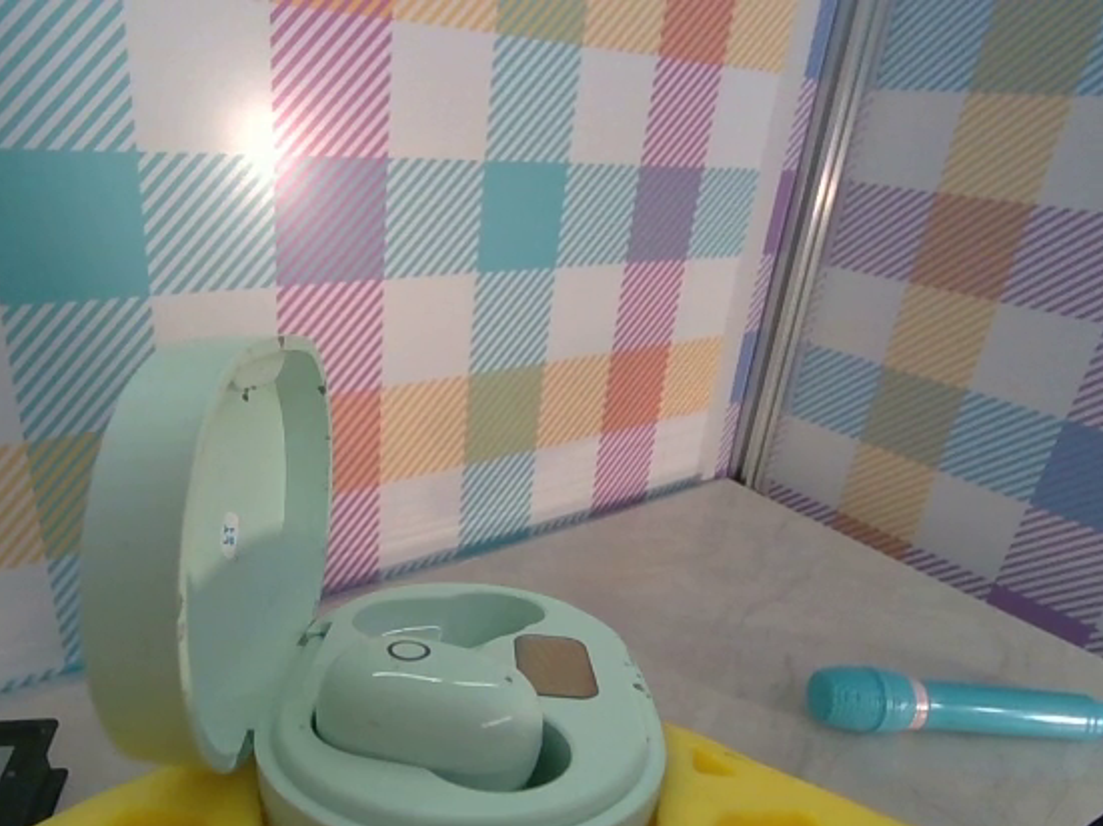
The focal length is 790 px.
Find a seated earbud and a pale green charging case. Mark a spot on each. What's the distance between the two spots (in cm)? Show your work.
Seated earbud: at (429, 717), depth ≈ 6.6 cm
Pale green charging case: at (429, 801), depth ≈ 6.0 cm
Gap across the image ≈ 0.5 cm
Depth gap = 6.6 − 6.0 = 0.6 cm
Distance = √(gap across the image² + depth gap²) = √(0.5² + 0.6²) = 0.8 cm
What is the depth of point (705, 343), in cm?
86.7
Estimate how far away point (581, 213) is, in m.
0.69
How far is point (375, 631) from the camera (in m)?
0.10
